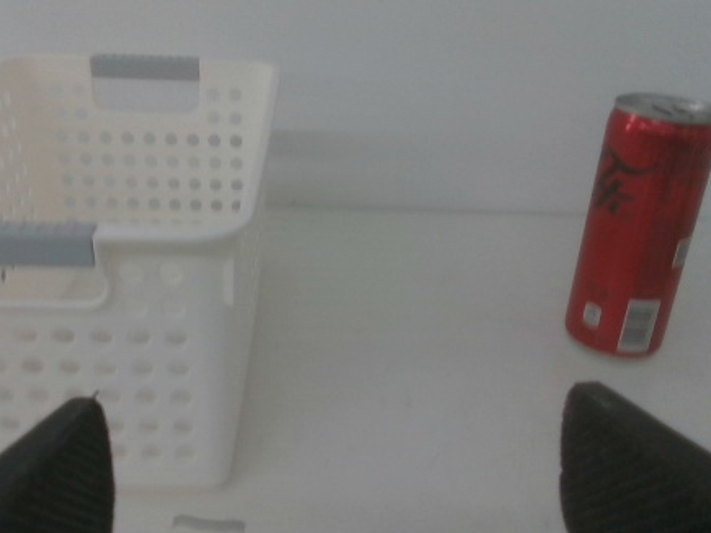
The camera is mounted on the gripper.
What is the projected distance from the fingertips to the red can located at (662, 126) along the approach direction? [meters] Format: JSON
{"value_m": 0.264}
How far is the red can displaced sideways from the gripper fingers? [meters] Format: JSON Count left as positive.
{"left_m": -0.170}
